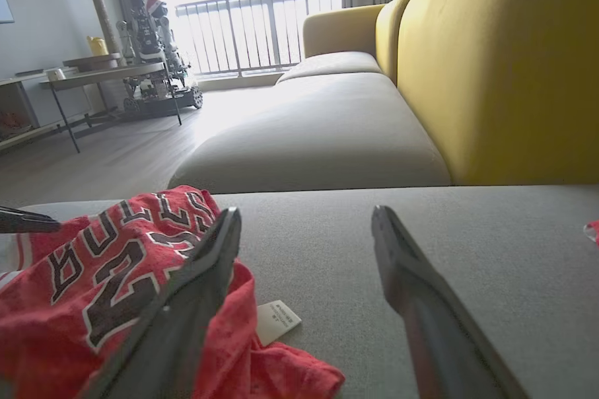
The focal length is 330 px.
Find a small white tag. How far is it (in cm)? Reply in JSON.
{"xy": [278, 318], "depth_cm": 23.3}
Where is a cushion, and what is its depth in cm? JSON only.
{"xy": [337, 138], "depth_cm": 66.7}
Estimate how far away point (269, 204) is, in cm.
39.7
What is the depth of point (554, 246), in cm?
27.6
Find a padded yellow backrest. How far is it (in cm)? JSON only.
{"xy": [560, 52], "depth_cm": 41.9}
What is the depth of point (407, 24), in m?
1.132
